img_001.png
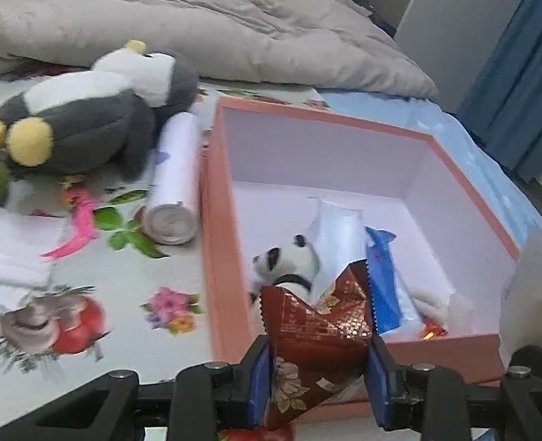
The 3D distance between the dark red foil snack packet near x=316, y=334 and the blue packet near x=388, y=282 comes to 11 inches.
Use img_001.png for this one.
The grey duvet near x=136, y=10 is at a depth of 28 inches.
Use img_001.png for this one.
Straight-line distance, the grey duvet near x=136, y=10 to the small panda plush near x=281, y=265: 23 inches.
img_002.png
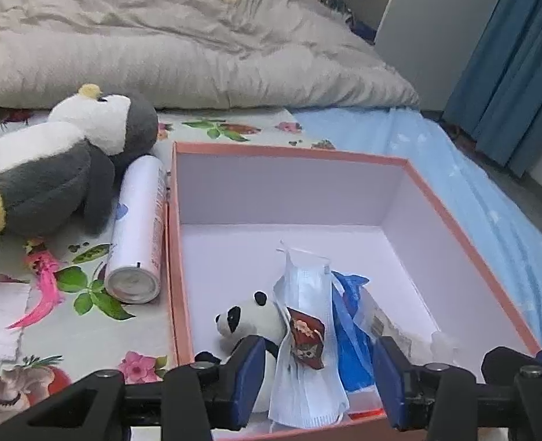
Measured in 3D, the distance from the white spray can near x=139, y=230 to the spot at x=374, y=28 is 72 inches.
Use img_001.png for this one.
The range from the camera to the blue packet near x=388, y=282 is 16 inches.
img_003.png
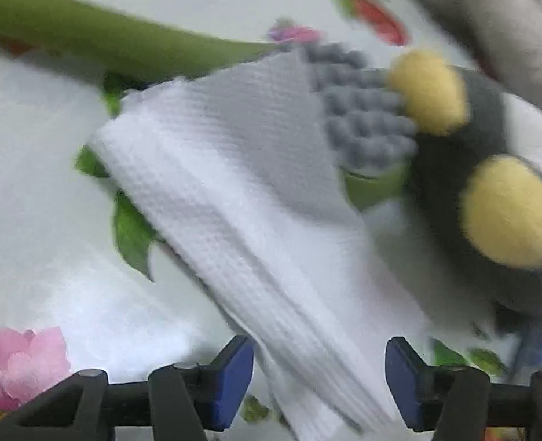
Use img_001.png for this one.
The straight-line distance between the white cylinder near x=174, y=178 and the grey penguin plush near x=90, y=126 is 4 inches.
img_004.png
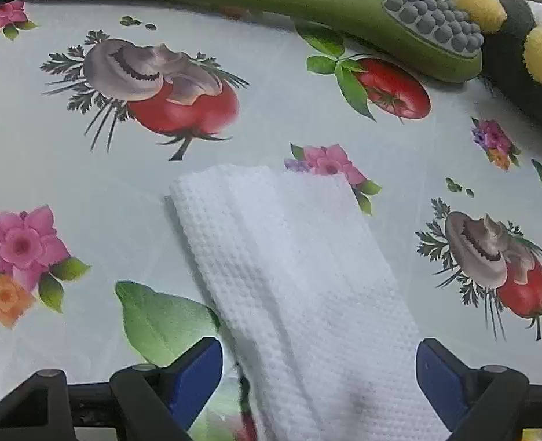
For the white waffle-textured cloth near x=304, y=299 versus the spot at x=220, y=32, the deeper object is the spot at x=220, y=32.
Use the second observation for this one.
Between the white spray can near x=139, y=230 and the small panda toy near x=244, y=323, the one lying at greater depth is the white spray can.
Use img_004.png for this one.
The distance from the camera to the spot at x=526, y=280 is 11 inches.
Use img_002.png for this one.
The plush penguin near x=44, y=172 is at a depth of 16 inches.
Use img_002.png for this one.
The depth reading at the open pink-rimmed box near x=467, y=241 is 17 inches.
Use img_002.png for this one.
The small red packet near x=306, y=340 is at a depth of 15 inches.
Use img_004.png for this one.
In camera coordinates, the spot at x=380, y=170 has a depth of 11 inches.
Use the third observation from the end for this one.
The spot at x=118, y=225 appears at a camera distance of 18 inches.
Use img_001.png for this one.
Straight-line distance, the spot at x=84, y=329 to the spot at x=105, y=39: 20 inches.
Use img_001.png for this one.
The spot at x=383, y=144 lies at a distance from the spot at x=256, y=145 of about 7 inches.
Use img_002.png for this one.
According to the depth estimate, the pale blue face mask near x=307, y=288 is 17 inches from the camera.
